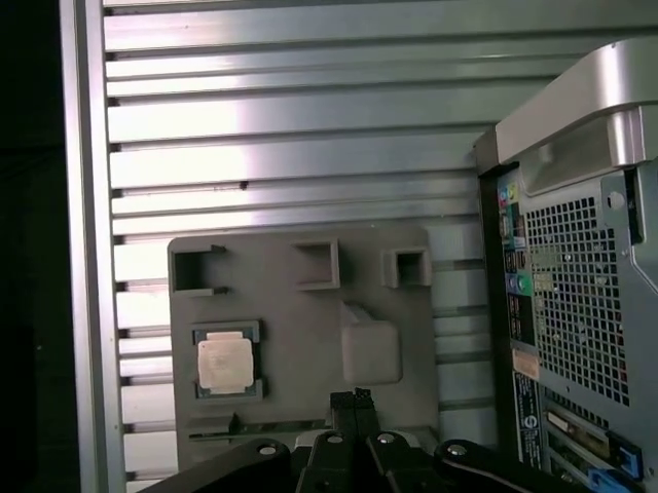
Guess how far the spot at pixel (623, 294) is from the lens. (Unit: centimetres)
20.3

For the spot at pixel (441, 292) and the spot at pixel (562, 150), whose distance to the camera is larger?
spot at pixel (441, 292)

At what distance from the camera does the spot at pixel (541, 153) appear (centimetres)?
27.2

How far is the spot at pixel (495, 447) from where the picture was taken (centimetres)?
34.6

Give the depth of the spot at pixel (432, 90) relative to the camera. (Unit: centimetres)
35.4

Estimate how far from the lens the spot at pixel (196, 279) is. (Unit: centimetres)
33.9

